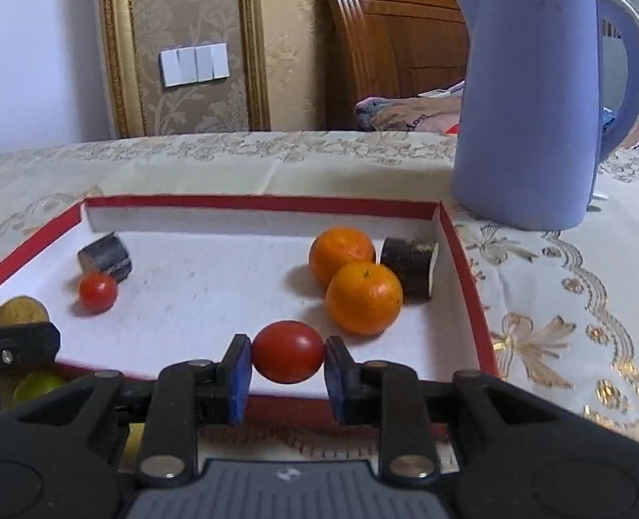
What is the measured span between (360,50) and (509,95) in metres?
0.911

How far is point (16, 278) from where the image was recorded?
0.263 m

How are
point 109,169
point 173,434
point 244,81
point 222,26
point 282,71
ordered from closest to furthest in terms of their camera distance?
point 173,434 < point 109,169 < point 222,26 < point 244,81 < point 282,71

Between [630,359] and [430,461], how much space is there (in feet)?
0.742

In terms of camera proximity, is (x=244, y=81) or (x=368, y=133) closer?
(x=368, y=133)

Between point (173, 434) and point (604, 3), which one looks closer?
point (173, 434)

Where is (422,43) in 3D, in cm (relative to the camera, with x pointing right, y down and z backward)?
(35.7, -71.2, -126.2)

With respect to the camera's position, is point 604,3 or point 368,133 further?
point 368,133

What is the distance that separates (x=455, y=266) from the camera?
0.260 m

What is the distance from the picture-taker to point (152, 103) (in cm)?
89.7

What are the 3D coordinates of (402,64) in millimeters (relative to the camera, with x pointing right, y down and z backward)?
(269, -608, -1222)

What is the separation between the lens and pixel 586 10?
0.865 feet

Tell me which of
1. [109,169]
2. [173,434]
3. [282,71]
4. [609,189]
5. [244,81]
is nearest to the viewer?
[173,434]

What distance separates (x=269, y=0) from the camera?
100.0 cm

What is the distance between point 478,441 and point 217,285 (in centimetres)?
23.7

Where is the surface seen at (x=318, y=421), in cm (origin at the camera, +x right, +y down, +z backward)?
(0.0, 6.9, -17.4)

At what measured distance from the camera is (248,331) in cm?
24.5

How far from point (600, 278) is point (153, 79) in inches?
37.48

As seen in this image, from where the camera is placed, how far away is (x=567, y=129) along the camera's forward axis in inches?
12.22

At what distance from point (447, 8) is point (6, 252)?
5.074 feet

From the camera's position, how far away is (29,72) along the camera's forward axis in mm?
748

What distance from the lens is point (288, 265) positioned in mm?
303

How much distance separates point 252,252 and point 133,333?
4.41 inches
